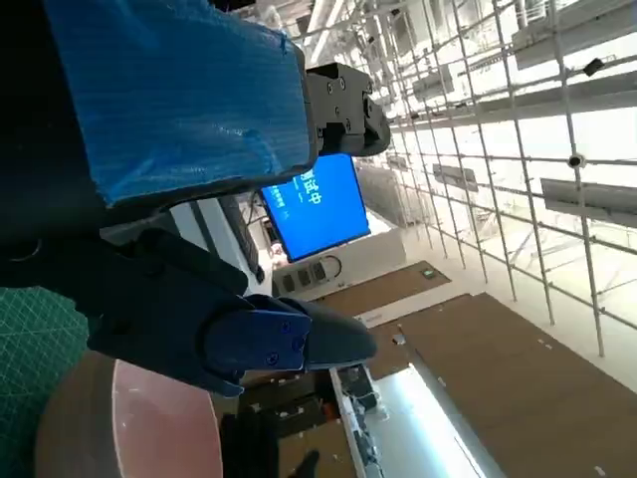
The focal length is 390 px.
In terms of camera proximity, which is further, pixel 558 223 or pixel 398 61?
pixel 398 61

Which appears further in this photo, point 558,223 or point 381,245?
point 381,245

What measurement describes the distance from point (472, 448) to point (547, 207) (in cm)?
207.6

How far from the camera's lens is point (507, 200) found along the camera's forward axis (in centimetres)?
380.9

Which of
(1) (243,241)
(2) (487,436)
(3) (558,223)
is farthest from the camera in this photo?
(3) (558,223)

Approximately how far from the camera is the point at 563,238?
329.0 cm

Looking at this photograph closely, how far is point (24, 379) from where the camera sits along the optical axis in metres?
0.298

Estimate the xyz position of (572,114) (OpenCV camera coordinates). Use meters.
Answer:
(1.842, -0.919, 2.785)

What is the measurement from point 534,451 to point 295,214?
2.063 m

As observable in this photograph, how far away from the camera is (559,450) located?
2196mm

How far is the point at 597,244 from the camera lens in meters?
2.982

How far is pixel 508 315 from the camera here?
3.326m

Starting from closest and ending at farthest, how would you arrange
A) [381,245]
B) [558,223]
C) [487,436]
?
1. [487,436]
2. [558,223]
3. [381,245]

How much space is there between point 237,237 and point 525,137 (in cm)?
309.2

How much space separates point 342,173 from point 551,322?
279.1 centimetres

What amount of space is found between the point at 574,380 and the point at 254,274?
247.3 centimetres

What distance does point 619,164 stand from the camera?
2561mm

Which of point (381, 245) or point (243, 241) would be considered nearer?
point (243, 241)

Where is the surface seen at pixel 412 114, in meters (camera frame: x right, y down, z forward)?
(1.198, -1.603, 4.897)

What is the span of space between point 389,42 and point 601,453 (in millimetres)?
4368

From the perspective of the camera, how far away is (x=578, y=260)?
317.1cm

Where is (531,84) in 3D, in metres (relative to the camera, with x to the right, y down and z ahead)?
(1.623, -1.190, 2.923)

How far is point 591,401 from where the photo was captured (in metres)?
2.417
